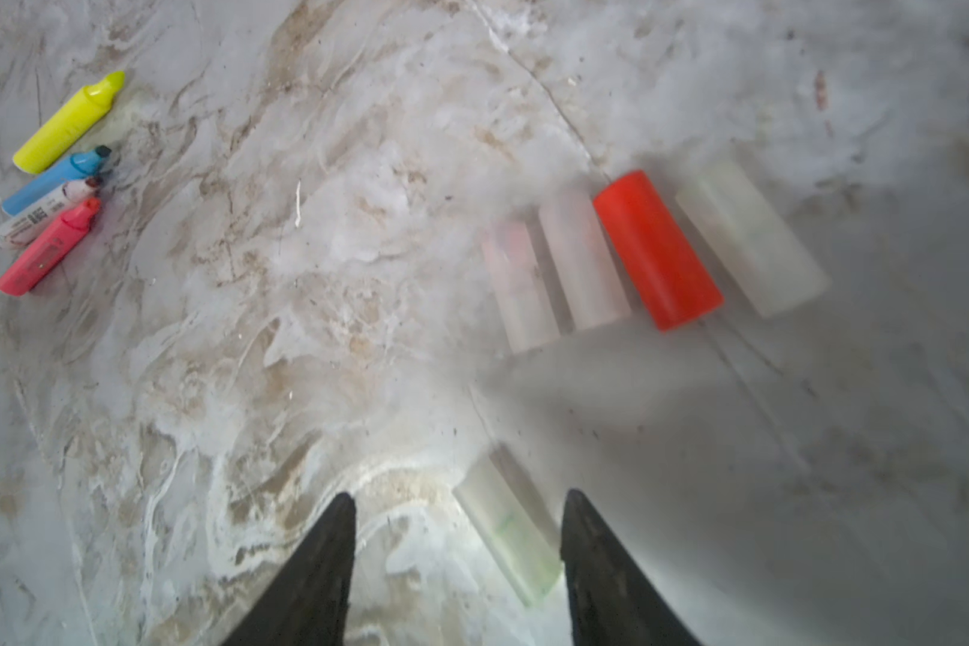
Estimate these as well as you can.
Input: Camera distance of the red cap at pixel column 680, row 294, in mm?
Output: 98 millimeters.
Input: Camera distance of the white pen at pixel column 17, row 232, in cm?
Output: The white pen at pixel column 17, row 232 sits about 26.8 centimeters away.
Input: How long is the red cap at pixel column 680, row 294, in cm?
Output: It's about 3.8 centimeters long.
